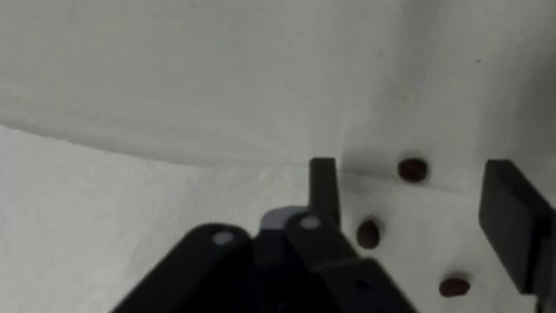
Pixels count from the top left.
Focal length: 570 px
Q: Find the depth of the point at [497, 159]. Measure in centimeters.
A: Maybe 16 cm.
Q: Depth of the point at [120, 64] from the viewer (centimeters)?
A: Approximately 17 cm.
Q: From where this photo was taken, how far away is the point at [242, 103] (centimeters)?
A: I'd say 17 cm.
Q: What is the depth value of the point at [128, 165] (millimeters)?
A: I'd estimate 182 mm.
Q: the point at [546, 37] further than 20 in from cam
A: no
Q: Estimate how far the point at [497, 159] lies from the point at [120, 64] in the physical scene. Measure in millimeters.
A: ~115 mm
